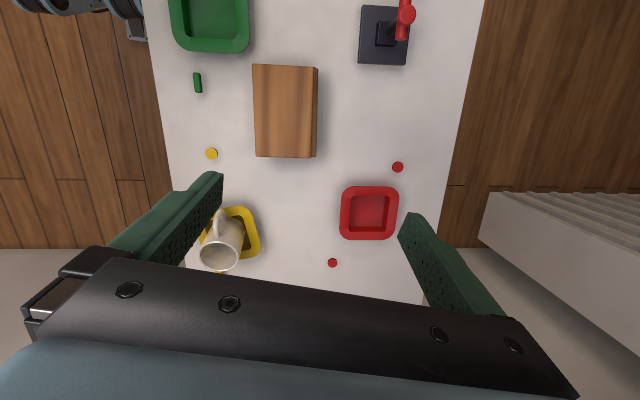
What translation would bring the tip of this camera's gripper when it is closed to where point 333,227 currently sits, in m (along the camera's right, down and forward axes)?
(0.034, 0.060, 0.433)

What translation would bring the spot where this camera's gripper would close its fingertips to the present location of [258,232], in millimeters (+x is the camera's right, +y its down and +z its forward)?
(-139, 70, 426)

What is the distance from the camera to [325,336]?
54 millimetres

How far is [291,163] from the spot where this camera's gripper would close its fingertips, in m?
0.390

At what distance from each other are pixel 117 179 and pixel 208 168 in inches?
42.23

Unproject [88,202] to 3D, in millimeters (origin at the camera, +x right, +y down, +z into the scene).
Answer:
(-1186, 13, 1287)

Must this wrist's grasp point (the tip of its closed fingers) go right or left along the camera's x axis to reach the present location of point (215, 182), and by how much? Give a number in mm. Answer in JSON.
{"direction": "left", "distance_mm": 52}

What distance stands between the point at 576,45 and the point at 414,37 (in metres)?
1.320

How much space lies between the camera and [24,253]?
1.308 m

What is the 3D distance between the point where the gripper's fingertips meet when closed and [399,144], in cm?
43.2

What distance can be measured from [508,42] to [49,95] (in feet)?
6.848

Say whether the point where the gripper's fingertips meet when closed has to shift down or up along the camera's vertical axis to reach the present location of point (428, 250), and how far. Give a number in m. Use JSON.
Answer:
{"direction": "down", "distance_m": 0.021}

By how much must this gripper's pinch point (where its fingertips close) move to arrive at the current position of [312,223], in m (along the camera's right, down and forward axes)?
(-0.015, 0.050, 0.426)

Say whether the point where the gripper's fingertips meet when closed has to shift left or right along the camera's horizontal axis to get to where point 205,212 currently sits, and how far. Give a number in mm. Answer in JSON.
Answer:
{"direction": "left", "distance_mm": 54}

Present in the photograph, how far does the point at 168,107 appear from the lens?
0.480m

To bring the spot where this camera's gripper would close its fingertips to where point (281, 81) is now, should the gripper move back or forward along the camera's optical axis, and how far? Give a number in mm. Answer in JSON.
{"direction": "forward", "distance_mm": 259}

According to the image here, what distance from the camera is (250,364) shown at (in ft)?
0.150

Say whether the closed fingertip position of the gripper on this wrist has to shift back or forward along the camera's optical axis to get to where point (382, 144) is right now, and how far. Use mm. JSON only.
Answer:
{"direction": "forward", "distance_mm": 375}

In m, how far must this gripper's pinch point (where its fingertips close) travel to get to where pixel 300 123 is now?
0.316

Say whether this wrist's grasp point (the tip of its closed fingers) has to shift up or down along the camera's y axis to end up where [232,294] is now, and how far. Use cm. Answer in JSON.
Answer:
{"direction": "down", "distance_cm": 1.7}
